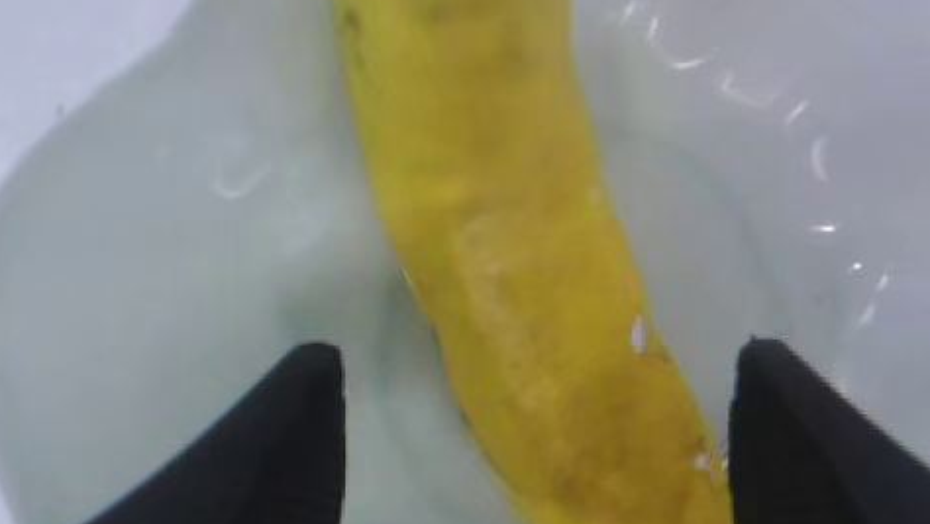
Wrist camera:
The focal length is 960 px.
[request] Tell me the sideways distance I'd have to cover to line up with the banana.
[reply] left by 0.016 metres
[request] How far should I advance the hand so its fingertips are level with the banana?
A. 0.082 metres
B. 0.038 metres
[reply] B.
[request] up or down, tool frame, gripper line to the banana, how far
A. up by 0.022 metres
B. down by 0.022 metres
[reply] A.
